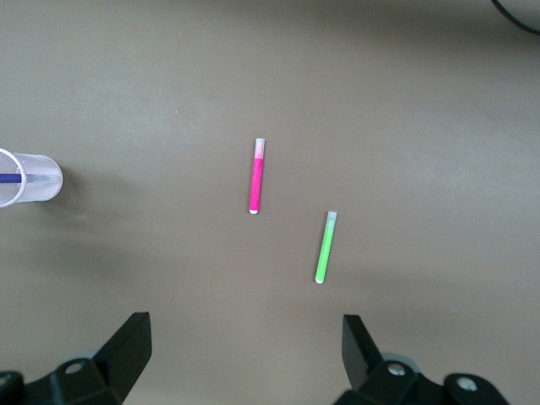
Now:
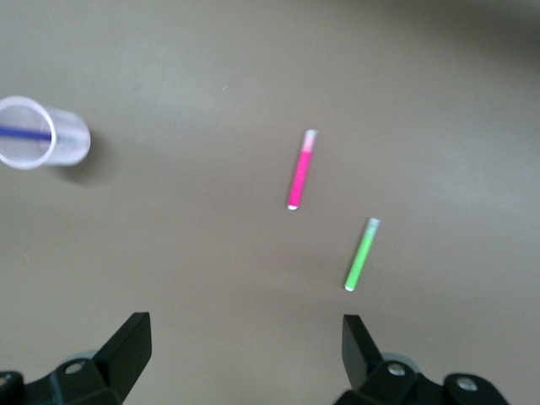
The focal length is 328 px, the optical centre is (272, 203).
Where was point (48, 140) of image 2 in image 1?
[20, 181]
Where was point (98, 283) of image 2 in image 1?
[85, 306]
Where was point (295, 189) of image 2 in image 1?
[254, 194]
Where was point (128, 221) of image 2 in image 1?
[105, 245]
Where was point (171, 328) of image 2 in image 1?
[158, 341]
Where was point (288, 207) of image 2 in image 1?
[250, 212]
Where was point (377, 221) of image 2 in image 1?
[335, 214]
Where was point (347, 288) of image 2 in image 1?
[317, 280]
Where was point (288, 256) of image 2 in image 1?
[257, 257]
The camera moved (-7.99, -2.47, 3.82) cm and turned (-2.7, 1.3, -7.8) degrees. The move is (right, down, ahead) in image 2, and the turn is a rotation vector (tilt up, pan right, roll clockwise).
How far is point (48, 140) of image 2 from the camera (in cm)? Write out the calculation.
In image 1: (20, 181)
Lens distortion: small
With the camera's turn undone = (20, 181) rotated by (2.7, -1.3, 7.8) degrees = (13, 129)
Shift in x = 13 - 48 = -35 px
Pixels from centre = 13 - 272 = -259 px
Depth = (focal length * move right - pixels from centre * move ahead) / shift = (328 * (-7.99) - (-259) * 3.82) / (-35) = (-2620.72 - (-989.38)) / (-35) = -1631.34 / (-35) = 46.6 cm
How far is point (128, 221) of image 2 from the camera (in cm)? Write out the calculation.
In image 1: (105, 245)
Lens distortion: small
With the camera's turn undone = (105, 245) rotated by (2.7, -1.3, 7.8) degrees = (93, 206)
Shift in x = 93 - 128 = -35 px
Pixels from centre = 93 - 272 = -179 px
Depth = (focal length * move right - pixels from centre * move ahead) / shift = (328 * (-7.99) - (-179) * 3.82) / (-35) = (-2620.72 - (-683.78)) / (-35) = -1936.94 / (-35) = 55.3 cm
